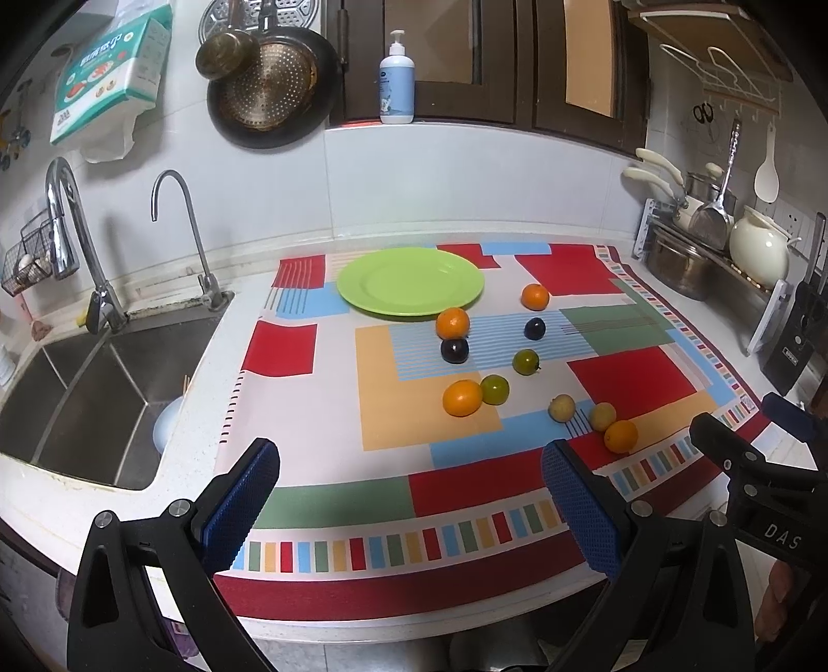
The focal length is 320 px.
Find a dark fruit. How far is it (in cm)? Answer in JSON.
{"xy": [453, 348], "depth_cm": 33.4}
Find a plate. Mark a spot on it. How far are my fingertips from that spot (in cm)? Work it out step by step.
Where the fingertips would meet: at (409, 433), depth ≈ 13.1 cm
Plate: at (398, 280), depth ≈ 48.4 cm
Ahead = object depth - fingertip depth = 48.4 - 13.1 = 35.3 cm
Right of the fingertips ≈ -1.9 cm
Down from the fingertips ≈ -14.3 cm
Straight-line distance = √(ahead² + right² + down²) = √(35.3² + (-1.9)² + (-14.3)²) = 38.1 cm
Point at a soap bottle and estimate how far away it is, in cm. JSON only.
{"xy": [392, 103], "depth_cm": 41.2}
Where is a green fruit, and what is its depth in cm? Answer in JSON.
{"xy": [496, 386], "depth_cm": 28.9}
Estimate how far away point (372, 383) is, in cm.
32.4
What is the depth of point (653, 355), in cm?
35.2
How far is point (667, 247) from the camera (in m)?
0.47
